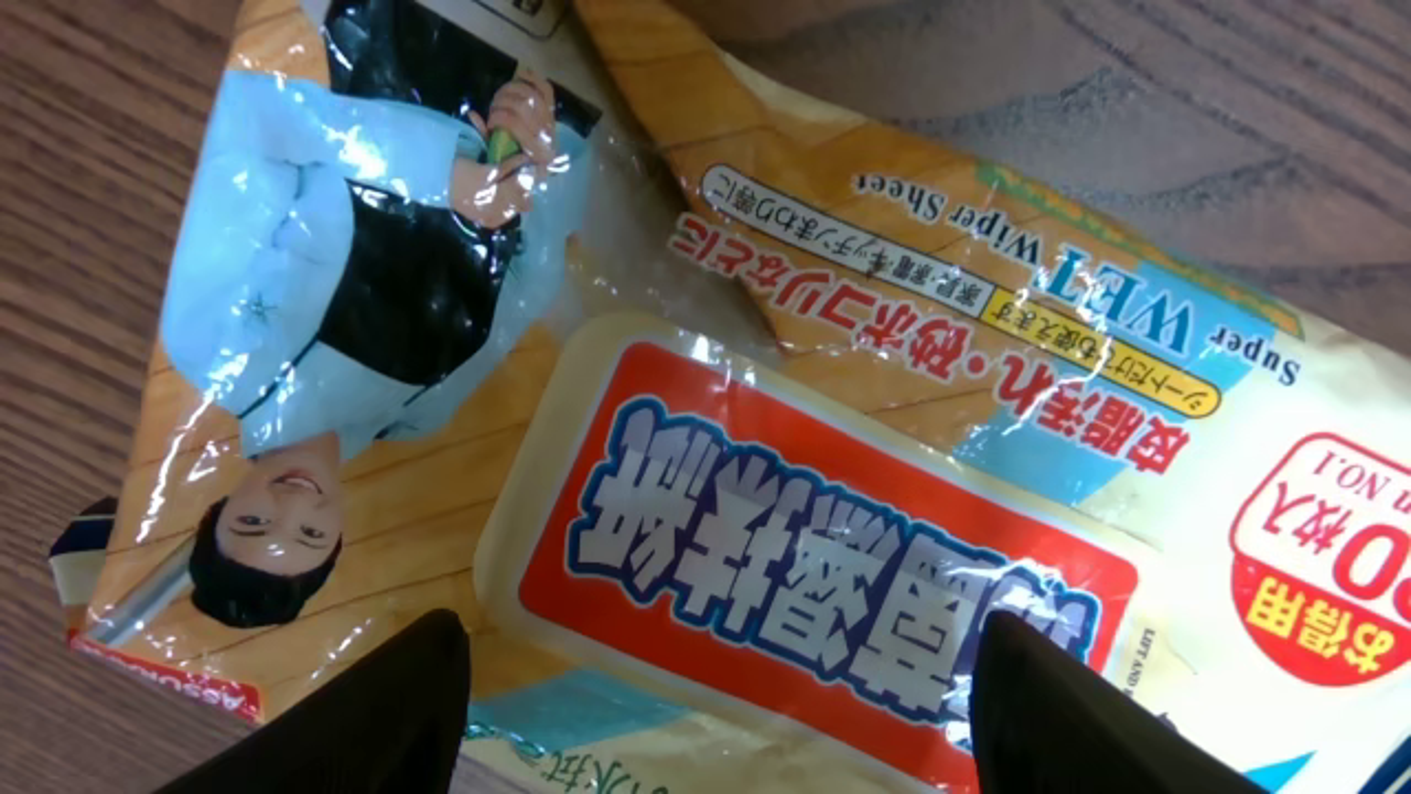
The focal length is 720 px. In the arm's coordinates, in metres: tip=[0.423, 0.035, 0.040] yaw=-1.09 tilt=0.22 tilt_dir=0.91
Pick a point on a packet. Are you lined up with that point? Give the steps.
Packet: pixel (752, 409)
Going straight down, the gripper lands at: (707, 621)
Gap right in the picture ≈ 0.005 m
Gap up in the picture ≈ 0.030 m
Picture right, in the arm's axes = (cos(yaw), sin(yaw)) = (cos(-1.09), sin(-1.09)) = (0.462, -0.887)
Picture up, in the arm's axes = (-sin(yaw), cos(yaw)) = (0.887, 0.462)
Move = gap right × picture right + gap up × picture up = 0.005 × (0.462, -0.887) + 0.030 × (0.887, 0.462) = (0.029, 0.009) m
New position = tip + move = (0.423, 0.035) + (0.029, 0.009) = (0.452, 0.044) m
Distance to move = √(0.029² + 0.009²) = 0.030 m
Lined up (within 0.02 m)? 0.030 ≥ 0.02, so no
